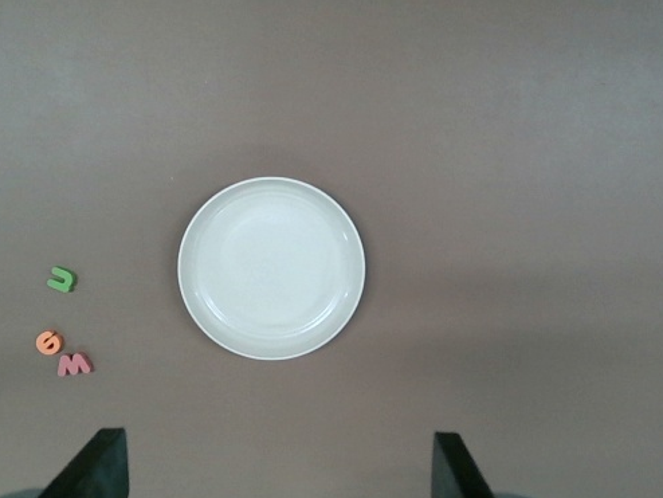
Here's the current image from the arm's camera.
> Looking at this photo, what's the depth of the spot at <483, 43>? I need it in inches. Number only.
21.8
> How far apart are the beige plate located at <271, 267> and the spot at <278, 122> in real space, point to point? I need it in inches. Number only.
6.1
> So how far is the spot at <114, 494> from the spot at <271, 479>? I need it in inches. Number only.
20.6
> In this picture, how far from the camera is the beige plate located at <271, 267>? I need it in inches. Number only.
22.4
